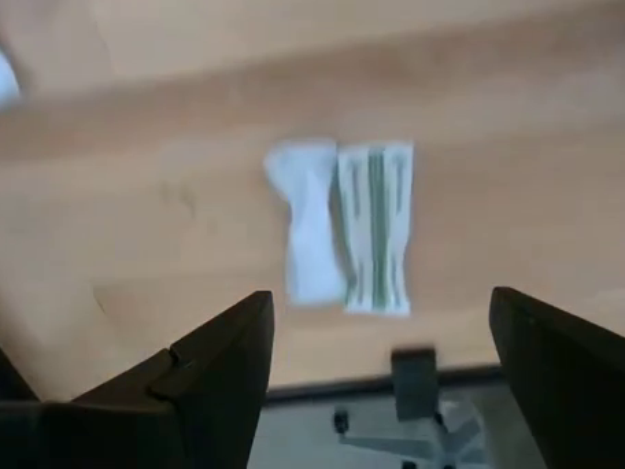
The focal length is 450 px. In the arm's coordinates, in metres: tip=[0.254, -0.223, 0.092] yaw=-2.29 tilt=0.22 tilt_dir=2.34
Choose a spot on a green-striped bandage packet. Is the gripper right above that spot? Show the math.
Green-striped bandage packet: at (376, 166)
Going straight down, the gripper lands at: (366, 153)
Offset right in the image: about 0.004 m
Offset up in the image: about -0.006 m
Image right, in the arm's axes = (cos(yaw), sin(yaw)) = (cos(-2.29), sin(-2.29)) = (-0.659, -0.752)
Image up, in the arm's axes = (-sin(yaw), cos(yaw)) = (0.752, -0.659)
Move = offset right * image right + offset up * image up = 0.004 * (-0.659, -0.752) + (-0.006) * (0.752, -0.659) = (-0.007, 0.001) m
New position = tip + move = (0.254, -0.223) + (-0.007, 0.001) = (0.247, -0.222) m
Length of the move = sqrt((-0.007)^2 + 0.001^2) = 0.007 m
Lined up (within 0.02 m)? 0.007 < 0.02, so yes
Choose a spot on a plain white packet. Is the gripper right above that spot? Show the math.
Plain white packet: at (302, 161)
Going straight down, the gripper lands at: (366, 153)
Offset right in the image: about -0.027 m
Offset up in the image: about -0.002 m
Image right, in the arm's axes = (cos(yaw), sin(yaw)) = (cos(-2.29), sin(-2.29)) = (-0.659, -0.752)
Image up, in the arm's axes = (-sin(yaw), cos(yaw)) = (0.752, -0.659)
Move = offset right * image right + offset up * image up = -0.027 * (-0.659, -0.752) + (-0.002) * (0.752, -0.659) = (0.016, 0.022) m
New position = tip + move = (0.254, -0.223) + (0.016, 0.022) = (0.270, -0.201) m
Length of the move = sqrt(0.016^2 + 0.022^2) = 0.027 m
Lined up (within 0.02 m)? 0.027 >= 0.02, so no
